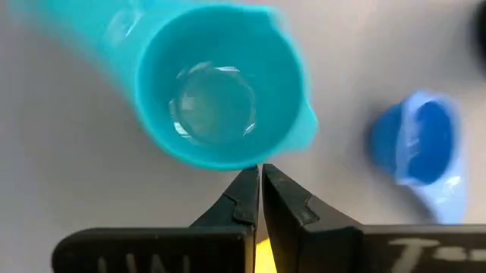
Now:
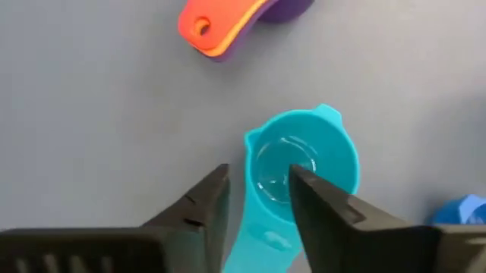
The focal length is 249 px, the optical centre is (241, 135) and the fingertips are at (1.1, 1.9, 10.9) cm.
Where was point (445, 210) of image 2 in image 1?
[388, 114]
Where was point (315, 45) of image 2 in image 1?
out of view
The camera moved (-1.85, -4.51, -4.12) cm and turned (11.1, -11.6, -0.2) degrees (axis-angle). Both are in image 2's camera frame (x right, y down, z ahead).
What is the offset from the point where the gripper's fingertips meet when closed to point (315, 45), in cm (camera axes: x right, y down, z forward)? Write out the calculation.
Same point in image 1: out of view, so can't triangulate
Depth ≈ 21.1 cm
Right of the camera = (x − centre x) × depth / focal length = (315 − 241) × 21.1 / 249 = 6.3 cm
Down from the camera = (y − centre y) × depth / focal length = (45 − 135) × 21.1 / 249 = -7.6 cm
From the fingertips = (right, down, depth) − fingertips = (6.3, -7.6, 21.1) − (1.1, 1.9, 10.9) = (5.2, -9.5, 10.2) cm
If I closed now, would that point be between the fingertips? no
